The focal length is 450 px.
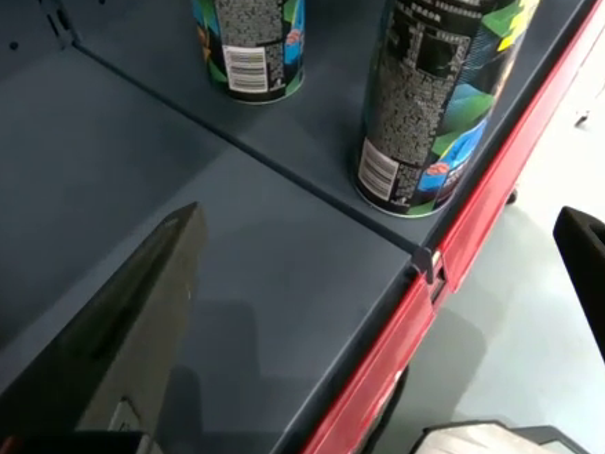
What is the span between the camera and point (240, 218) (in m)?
0.269

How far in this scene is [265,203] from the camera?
0.902 feet

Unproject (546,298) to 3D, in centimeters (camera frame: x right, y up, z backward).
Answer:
(66.2, -19.5, -117.1)

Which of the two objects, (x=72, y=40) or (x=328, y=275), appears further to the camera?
(x=72, y=40)

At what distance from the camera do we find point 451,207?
274 mm

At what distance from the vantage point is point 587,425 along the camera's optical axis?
99.0cm

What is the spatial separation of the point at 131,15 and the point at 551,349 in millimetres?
1157

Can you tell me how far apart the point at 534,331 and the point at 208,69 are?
3.645ft

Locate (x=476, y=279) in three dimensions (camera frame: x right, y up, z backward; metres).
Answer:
(0.478, -0.145, -1.209)

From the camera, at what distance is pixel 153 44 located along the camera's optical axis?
34.7 centimetres

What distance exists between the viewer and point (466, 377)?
3.515ft

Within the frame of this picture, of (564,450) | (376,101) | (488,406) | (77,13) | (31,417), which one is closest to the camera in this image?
(31,417)

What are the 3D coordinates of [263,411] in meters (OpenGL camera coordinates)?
(-0.017, -0.085, -0.209)

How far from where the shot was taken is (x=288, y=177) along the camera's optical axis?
289 mm

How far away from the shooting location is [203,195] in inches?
10.96

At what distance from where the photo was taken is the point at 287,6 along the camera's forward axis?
0.271 metres

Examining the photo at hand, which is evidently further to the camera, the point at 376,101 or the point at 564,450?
the point at 564,450

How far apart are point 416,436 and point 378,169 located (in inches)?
36.97

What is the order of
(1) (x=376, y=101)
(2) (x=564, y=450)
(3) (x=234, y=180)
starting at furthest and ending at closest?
(2) (x=564, y=450)
(3) (x=234, y=180)
(1) (x=376, y=101)

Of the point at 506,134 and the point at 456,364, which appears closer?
the point at 506,134

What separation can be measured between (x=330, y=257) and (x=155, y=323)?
167 mm

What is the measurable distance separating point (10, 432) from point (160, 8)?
368 mm

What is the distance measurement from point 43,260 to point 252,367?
4.97 inches
